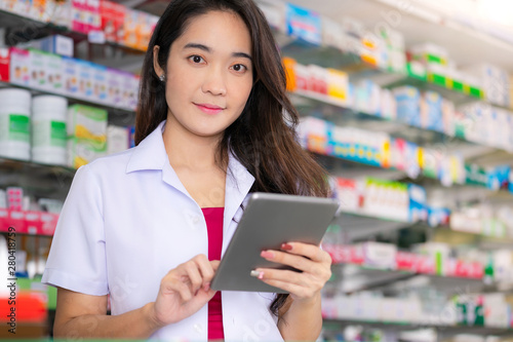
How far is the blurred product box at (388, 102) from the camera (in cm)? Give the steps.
Endpoints: (387, 89), (387, 118)
Real size ≈ 18.4 cm
Size in the image = 118 - 89 = 29 px
Focal length ≈ 660 px
Depth = focal length * real size / size in the image = 660 * 18.4 / 29 = 418.8 cm
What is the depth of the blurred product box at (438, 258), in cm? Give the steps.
Endpoints: (411, 250), (451, 250)
Real size ≈ 24.9 cm
Size in the image = 451 - 411 = 40 px
Depth = focal length * real size / size in the image = 660 * 24.9 / 40 = 410.9 cm
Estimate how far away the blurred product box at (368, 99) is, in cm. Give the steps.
Endpoints: (367, 79), (367, 112)
Real size ≈ 19.9 cm
Size in the image = 112 - 79 = 33 px
Depth = focal length * real size / size in the image = 660 * 19.9 / 33 = 398.0 cm
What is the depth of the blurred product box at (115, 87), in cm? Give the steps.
Endpoints: (114, 69), (115, 105)
Real size ≈ 15.6 cm
Size in the image = sqrt((115 - 114)^2 + (105 - 69)^2) = 36 px
Depth = focal length * real size / size in the image = 660 * 15.6 / 36 = 286.0 cm
